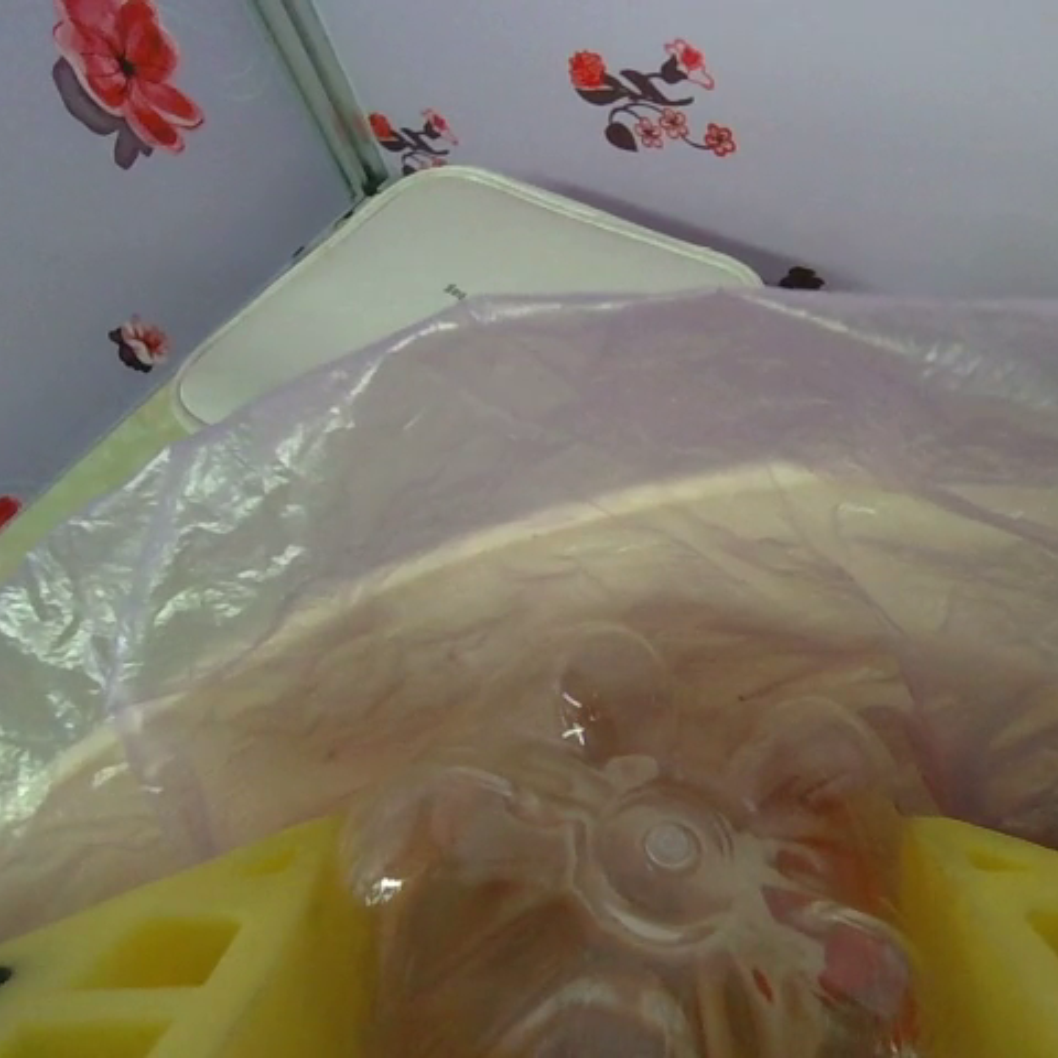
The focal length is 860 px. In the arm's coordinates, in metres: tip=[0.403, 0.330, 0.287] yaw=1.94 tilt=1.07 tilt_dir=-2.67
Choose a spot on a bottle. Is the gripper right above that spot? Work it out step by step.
Bottle: pixel (660, 843)
Spot straight below the gripper: (652, 885)
Gap right in the picture ≈ 0.002 m
Gap up in the picture ≈ 0.005 m
Picture right, in the arm's axes = (cos(yaw), sin(yaw)) = (cos(1.94), sin(1.94)) = (-0.361, 0.933)
Picture up, in the arm's axes = (-sin(yaw), cos(yaw)) = (-0.933, -0.361)
Move = gap right × picture right + gap up × picture up = 0.002 × (-0.361, 0.933) + 0.005 × (-0.933, -0.361) = (-0.005, 0.000) m
Target = tip + move = (0.403, 0.330) + (-0.005, 0.000) = (0.398, 0.330) m
Length of the move = √((-0.005)² + 0.000²) = 0.005 m
Lined up (within 0.02 m)? 0.005 < 0.02, so yes
